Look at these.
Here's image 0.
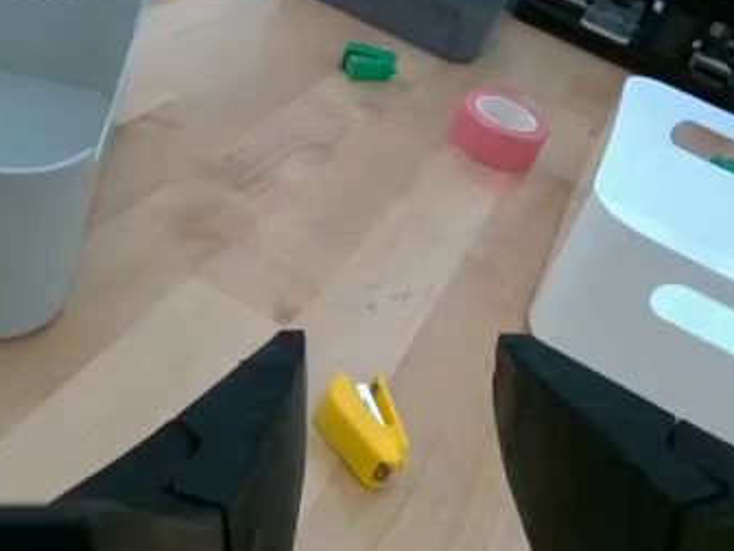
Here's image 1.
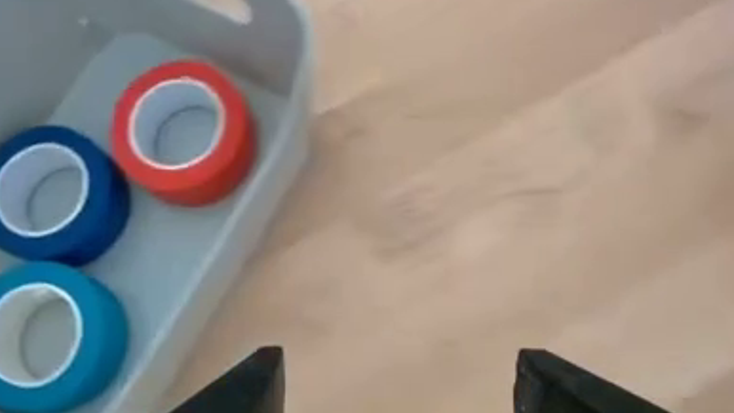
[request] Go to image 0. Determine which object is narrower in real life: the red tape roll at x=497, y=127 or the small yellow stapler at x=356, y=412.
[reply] the small yellow stapler
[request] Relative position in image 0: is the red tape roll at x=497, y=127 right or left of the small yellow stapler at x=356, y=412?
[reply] right
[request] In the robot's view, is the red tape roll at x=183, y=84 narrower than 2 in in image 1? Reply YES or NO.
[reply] NO
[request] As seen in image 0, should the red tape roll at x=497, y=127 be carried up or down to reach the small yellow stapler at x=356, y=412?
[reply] down
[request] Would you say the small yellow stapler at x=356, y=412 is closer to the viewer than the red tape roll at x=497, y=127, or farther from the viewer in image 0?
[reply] closer
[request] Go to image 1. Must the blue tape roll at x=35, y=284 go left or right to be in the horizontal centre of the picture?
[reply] right
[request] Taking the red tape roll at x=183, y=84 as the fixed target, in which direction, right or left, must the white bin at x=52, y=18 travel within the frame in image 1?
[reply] right
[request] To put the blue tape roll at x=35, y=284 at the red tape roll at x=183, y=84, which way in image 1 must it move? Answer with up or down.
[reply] up
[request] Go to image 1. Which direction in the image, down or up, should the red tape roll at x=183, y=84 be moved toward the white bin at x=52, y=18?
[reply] up
